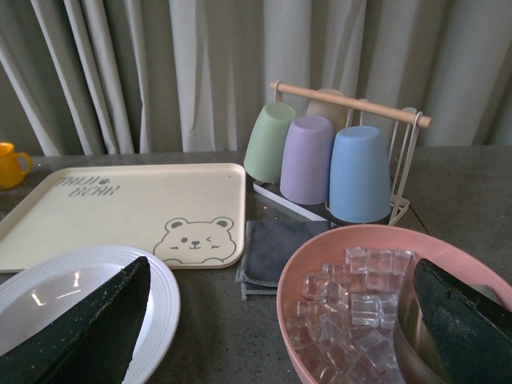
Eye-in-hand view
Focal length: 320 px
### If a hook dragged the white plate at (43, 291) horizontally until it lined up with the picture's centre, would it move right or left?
right

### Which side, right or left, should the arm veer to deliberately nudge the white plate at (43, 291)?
left

